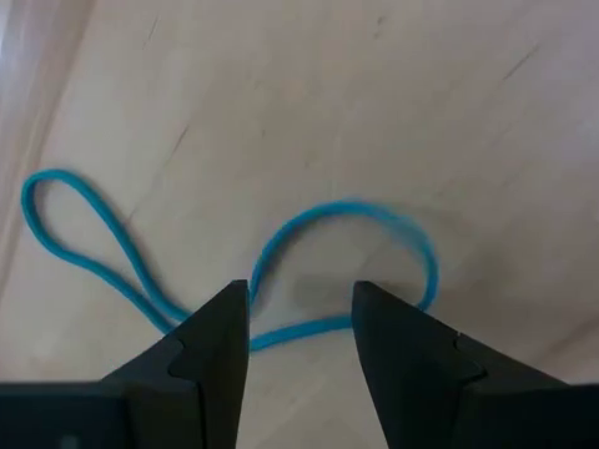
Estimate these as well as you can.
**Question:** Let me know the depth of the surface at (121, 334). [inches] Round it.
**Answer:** 5 in

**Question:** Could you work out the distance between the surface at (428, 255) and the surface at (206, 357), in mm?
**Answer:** 60 mm

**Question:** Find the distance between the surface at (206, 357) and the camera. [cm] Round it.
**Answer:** 6 cm

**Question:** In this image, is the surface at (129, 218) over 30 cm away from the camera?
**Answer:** No

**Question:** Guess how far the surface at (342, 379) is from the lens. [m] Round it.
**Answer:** 0.12 m

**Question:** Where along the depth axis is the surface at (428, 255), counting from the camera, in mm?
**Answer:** 100 mm

